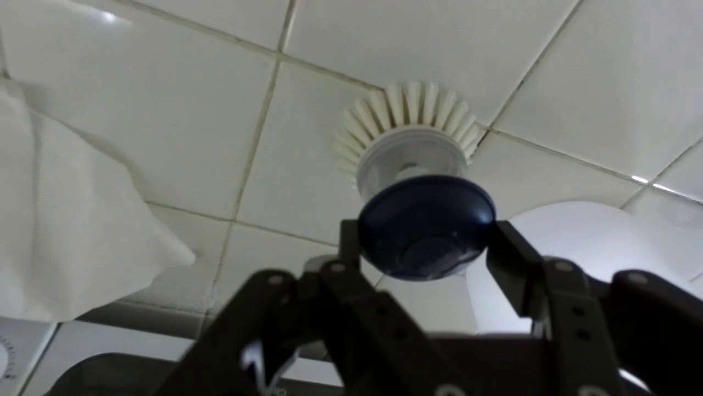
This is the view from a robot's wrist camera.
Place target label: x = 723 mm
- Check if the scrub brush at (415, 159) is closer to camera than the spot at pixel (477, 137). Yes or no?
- Yes
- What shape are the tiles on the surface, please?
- Square
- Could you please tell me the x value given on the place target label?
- The place target label gives an x value of 723 mm.
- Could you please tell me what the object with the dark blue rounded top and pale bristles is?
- A scrub brush
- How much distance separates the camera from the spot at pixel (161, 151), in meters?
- 0.210 m
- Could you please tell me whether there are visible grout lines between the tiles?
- Yes, there are.
